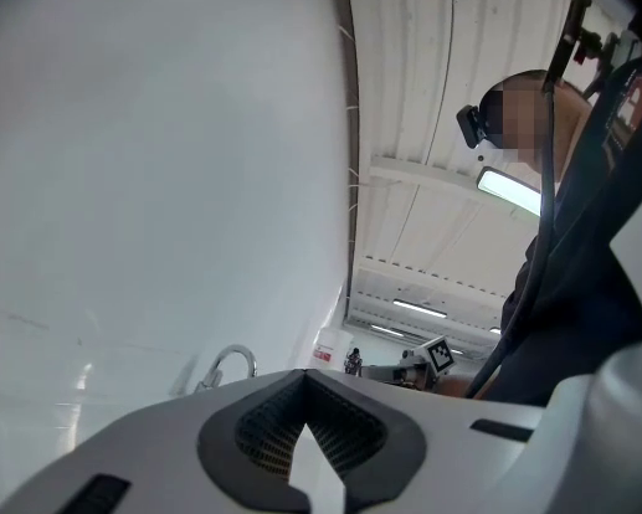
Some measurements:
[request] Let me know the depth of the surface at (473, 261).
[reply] Roughly 8.0 feet.
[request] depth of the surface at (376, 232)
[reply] The depth is 9.2 feet.
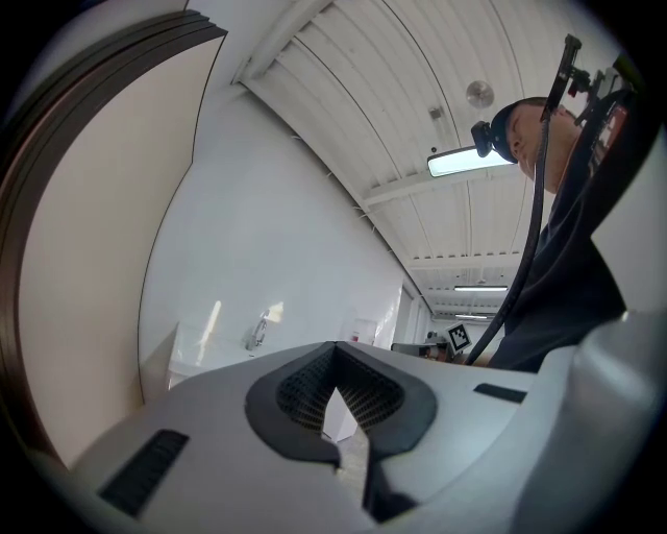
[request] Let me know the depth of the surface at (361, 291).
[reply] Roughly 7.2 feet.
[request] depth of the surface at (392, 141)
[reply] The depth is 4.3 feet.
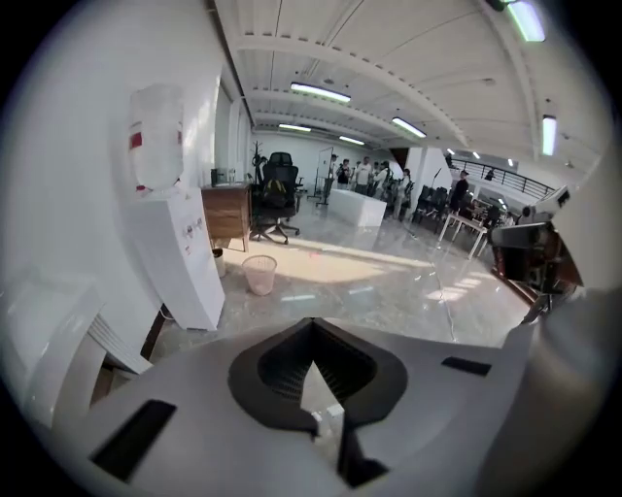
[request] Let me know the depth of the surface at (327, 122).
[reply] Roughly 13.7 feet.
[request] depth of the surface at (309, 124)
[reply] The depth is 14.0 feet.
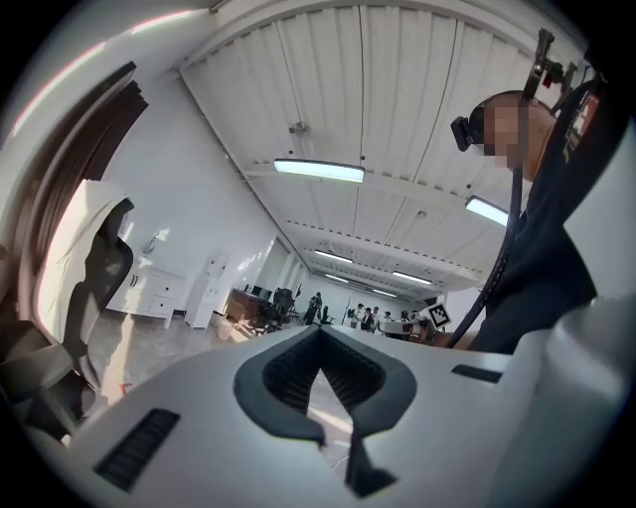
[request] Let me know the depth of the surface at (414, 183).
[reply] Roughly 5.6 feet.
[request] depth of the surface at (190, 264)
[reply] The depth is 6.7 feet.
